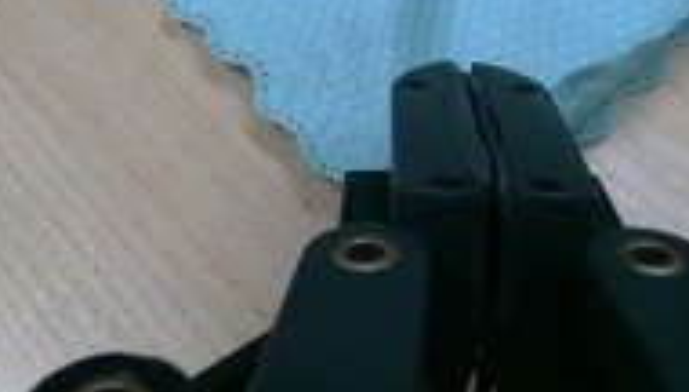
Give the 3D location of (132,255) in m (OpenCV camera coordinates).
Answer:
(-0.031, 0.008, 0.119)

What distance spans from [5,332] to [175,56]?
1.97 inches

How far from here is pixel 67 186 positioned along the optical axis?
0.126 metres

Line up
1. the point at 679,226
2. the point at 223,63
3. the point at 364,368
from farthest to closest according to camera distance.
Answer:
the point at 223,63 > the point at 679,226 > the point at 364,368

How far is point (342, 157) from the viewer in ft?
0.363

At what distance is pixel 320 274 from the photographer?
0.068 m

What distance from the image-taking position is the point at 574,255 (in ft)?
0.241

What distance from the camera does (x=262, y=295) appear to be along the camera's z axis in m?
0.114

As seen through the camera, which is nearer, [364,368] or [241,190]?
[364,368]

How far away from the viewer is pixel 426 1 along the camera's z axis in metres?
0.121

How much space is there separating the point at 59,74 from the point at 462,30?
68mm

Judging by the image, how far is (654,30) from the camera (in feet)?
0.414

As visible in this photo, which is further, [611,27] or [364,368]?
[611,27]

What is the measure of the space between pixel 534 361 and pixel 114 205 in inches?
2.81

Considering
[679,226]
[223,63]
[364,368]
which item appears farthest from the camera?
[223,63]

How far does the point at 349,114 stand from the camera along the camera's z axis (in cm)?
11.1

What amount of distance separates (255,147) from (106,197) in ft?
0.078

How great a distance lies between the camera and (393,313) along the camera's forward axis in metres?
0.063

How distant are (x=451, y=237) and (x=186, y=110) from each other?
0.219 feet

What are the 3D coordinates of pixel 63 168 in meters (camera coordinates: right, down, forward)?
(-0.044, -0.005, 0.127)

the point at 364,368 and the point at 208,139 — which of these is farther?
the point at 208,139

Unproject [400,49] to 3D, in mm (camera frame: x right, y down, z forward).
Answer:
(8, -22, 115)
